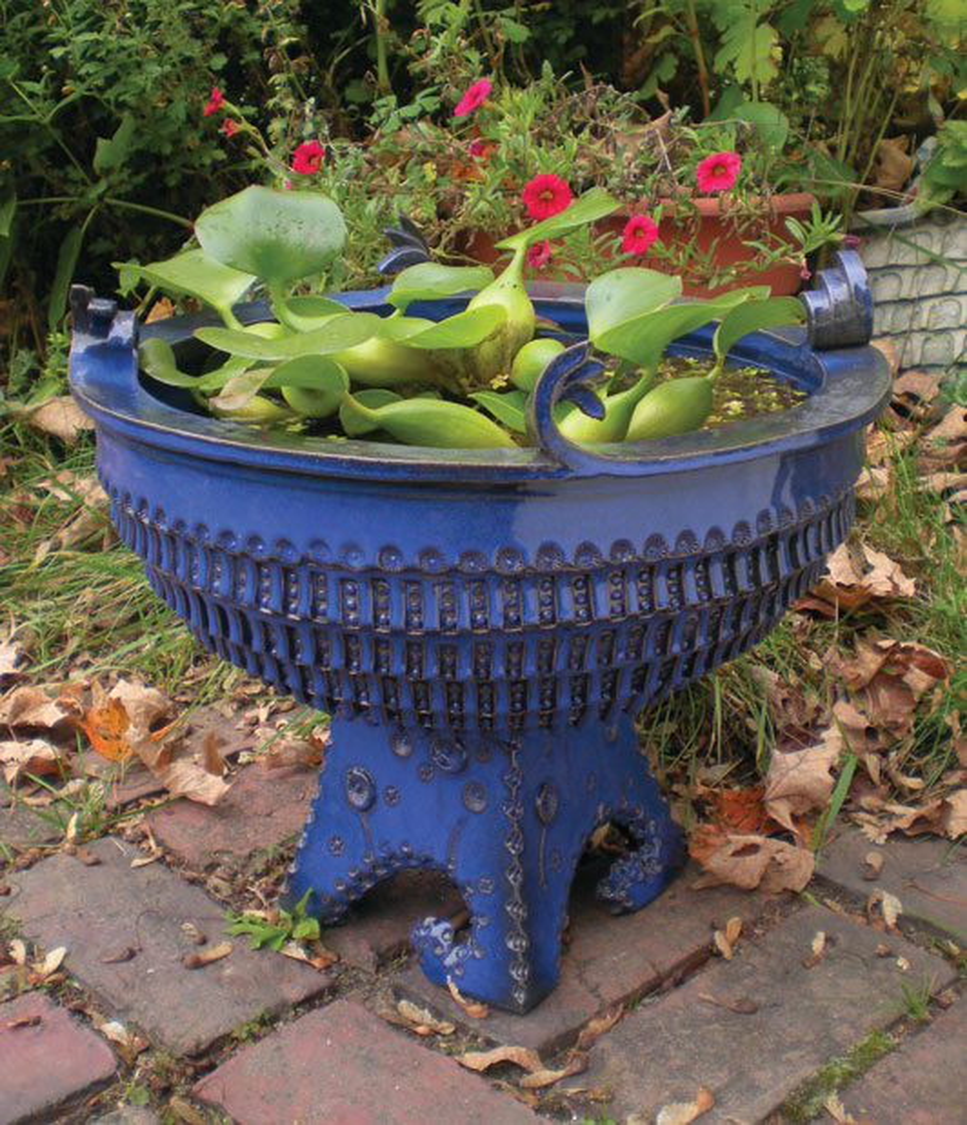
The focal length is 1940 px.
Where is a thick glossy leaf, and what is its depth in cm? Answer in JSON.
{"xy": [295, 342], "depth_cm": 92.4}
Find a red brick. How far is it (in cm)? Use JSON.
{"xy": [606, 962], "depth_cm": 113.6}
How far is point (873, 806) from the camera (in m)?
1.307
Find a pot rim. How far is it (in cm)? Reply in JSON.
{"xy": [331, 457], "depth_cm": 89.6}
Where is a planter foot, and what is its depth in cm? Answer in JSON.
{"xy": [486, 840], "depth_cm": 108.6}
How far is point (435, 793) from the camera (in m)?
1.096
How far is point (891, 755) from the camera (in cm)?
135.0
